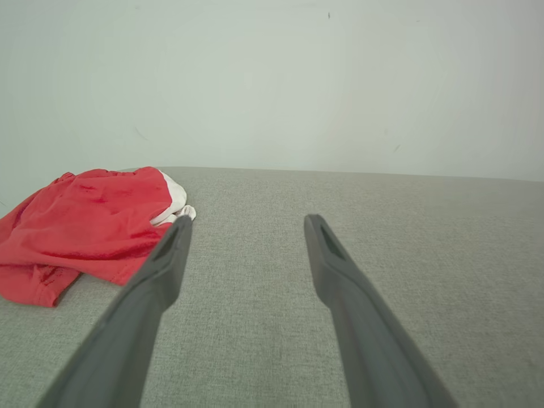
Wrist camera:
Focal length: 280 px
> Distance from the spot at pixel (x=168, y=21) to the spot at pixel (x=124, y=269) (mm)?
about 511 mm
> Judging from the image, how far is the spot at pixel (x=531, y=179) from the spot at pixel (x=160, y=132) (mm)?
about 863 mm
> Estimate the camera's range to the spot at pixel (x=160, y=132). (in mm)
about 615 mm
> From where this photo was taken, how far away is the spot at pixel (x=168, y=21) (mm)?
about 521 mm
